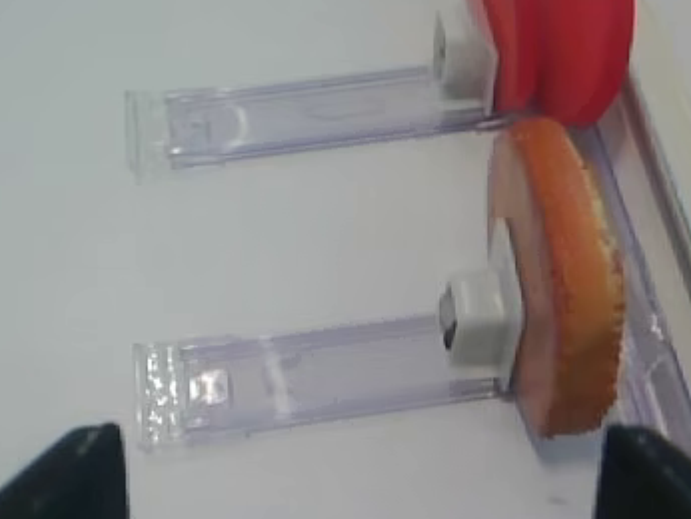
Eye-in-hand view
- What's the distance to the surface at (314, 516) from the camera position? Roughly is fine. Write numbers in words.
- thirty-two centimetres
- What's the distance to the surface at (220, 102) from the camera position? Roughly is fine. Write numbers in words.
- forty centimetres
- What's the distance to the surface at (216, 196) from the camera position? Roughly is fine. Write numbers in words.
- thirty-eight centimetres
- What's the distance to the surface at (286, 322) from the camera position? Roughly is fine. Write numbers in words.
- thirty-five centimetres
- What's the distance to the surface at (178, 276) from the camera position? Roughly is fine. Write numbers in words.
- thirty-six centimetres
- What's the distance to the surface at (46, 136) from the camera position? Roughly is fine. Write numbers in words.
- forty centimetres
